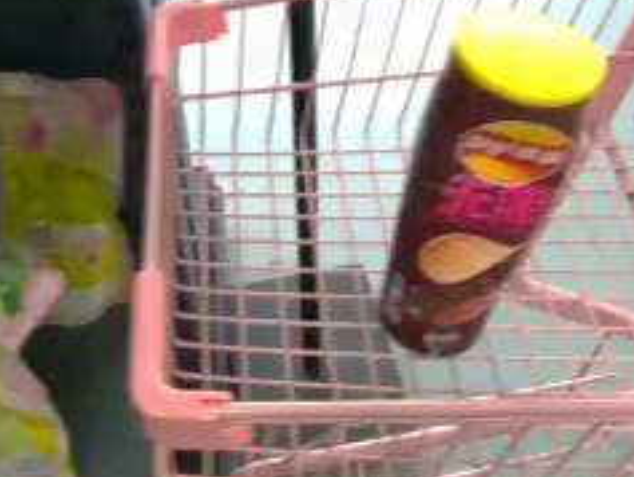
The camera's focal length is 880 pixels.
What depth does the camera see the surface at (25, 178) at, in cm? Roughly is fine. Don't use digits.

fifty centimetres

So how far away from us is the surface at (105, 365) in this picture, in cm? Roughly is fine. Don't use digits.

fifty-four centimetres

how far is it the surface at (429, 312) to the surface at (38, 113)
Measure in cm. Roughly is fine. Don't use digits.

twenty-four centimetres

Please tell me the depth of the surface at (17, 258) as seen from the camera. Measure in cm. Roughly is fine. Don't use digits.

fifty centimetres

